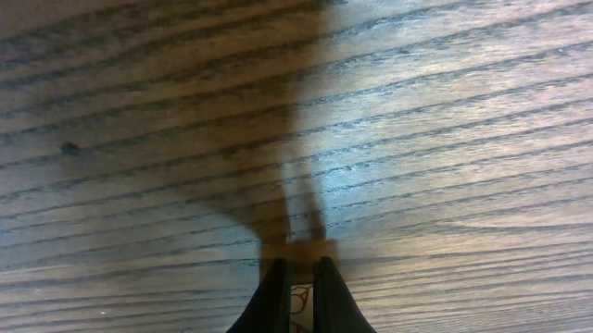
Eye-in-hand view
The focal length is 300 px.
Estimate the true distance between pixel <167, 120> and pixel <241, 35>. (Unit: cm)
Somewhere around 2.7 centimetres.
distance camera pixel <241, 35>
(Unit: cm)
Roughly 6.3 centimetres from the viewpoint.
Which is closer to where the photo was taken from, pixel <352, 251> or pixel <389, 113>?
Pixel <389, 113> sits closer.
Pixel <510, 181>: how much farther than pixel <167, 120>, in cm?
2.1 centimetres, approximately.
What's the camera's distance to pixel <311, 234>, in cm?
About 9.6 centimetres from the camera.
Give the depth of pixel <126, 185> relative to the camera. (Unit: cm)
It's 8.0 centimetres away.
